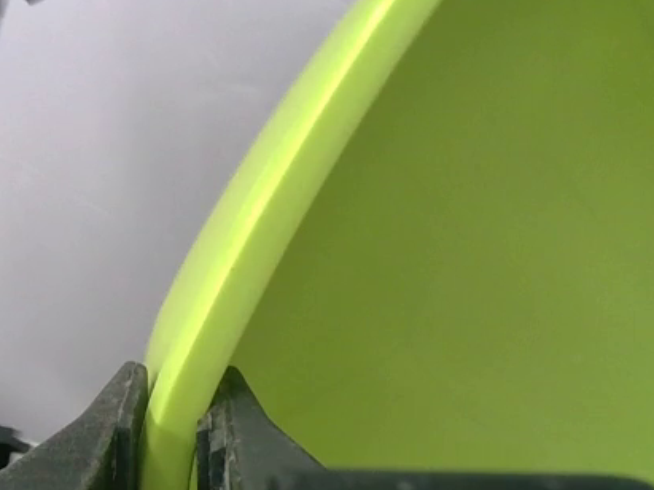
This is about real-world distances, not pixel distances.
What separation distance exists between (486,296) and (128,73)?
0.459 meters

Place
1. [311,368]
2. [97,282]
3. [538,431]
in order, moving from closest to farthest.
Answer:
1. [311,368]
2. [538,431]
3. [97,282]

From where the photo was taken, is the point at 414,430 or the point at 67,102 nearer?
the point at 414,430

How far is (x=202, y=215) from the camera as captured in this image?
625mm

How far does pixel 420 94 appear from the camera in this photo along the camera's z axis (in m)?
0.163

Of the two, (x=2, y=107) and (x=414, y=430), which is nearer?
(x=414, y=430)

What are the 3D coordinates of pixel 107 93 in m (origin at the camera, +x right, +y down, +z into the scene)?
(-0.183, -0.127, 0.565)

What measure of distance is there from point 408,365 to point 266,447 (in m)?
0.091

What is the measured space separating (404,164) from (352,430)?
0.066 metres

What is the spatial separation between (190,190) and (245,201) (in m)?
0.519

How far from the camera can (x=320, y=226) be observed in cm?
15.6

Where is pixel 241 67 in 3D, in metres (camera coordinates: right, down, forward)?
(-0.075, -0.152, 0.601)

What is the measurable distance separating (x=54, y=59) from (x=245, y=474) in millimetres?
539

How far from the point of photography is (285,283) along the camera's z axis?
0.498 ft

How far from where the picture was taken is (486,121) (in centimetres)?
17.7

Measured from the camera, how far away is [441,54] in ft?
0.537

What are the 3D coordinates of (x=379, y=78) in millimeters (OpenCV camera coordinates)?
(8, -26, 112)

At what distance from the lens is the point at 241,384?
12.2 centimetres

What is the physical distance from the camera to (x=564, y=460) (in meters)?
0.209

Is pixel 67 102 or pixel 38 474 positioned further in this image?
pixel 67 102

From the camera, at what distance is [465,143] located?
175 mm

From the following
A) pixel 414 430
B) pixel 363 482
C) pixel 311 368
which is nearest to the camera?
pixel 363 482

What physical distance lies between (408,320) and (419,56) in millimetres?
62
